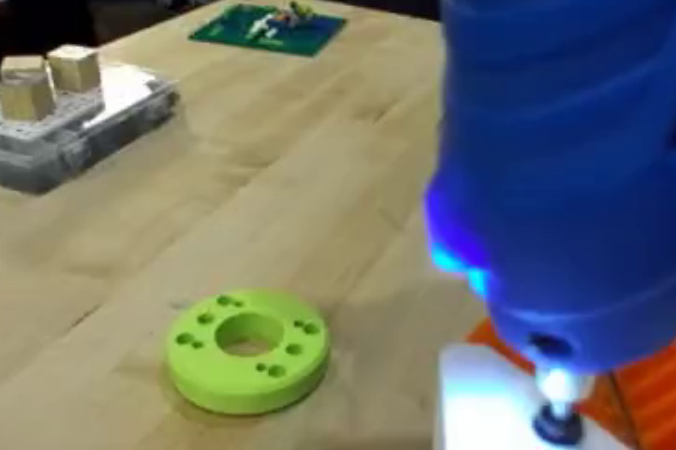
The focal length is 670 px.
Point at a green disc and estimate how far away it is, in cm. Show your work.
Position in the image: (247, 356)
Endpoints: (165, 352), (328, 352)
Size in the image = 328 - 165 = 163 px
True size ≈ 8.7 cm
Depth = focal length · true size / size in the image = 670 · 8.7 / 163 = 35.8 cm
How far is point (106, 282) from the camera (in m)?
0.438
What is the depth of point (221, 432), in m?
0.345
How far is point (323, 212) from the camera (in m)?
0.532
